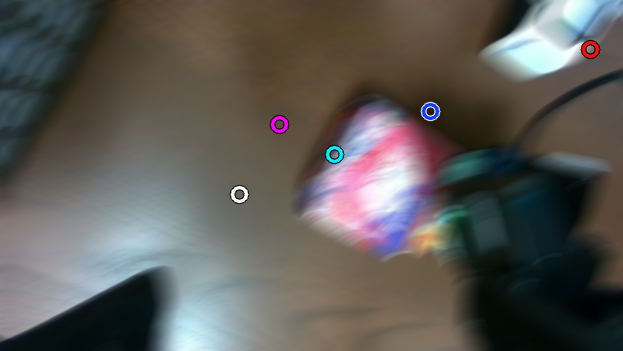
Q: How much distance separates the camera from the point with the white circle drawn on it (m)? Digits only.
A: 0.332
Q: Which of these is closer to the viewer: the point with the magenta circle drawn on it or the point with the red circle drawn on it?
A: point with the magenta circle drawn on it
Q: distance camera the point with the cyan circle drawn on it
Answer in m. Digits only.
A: 0.308
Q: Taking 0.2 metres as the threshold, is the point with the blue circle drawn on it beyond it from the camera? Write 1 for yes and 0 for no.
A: 1
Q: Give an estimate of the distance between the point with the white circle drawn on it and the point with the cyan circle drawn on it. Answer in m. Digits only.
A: 0.108
